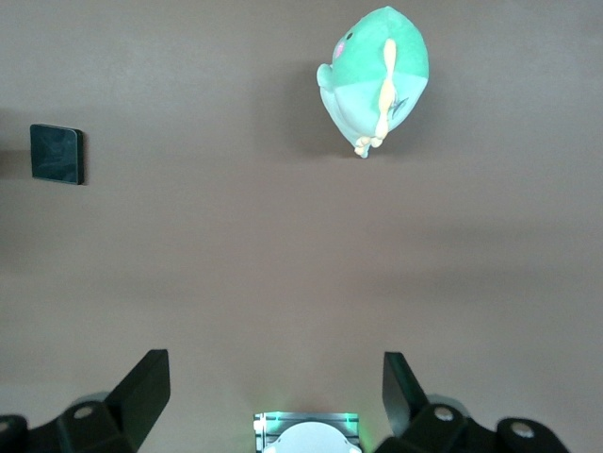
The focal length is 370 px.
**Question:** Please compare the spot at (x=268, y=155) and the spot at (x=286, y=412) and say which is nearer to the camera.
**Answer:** The spot at (x=268, y=155)

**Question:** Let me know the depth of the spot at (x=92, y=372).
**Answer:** ~66.6 centimeters

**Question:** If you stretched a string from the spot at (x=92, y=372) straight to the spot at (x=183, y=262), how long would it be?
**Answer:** ~28.6 centimeters

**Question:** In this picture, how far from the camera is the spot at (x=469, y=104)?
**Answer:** ~53.5 centimeters

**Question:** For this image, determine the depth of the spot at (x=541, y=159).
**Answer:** ~55.2 centimeters

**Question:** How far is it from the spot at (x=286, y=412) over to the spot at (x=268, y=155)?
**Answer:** ~47.0 centimeters

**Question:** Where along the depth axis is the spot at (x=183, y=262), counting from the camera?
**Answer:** ~60.8 centimeters

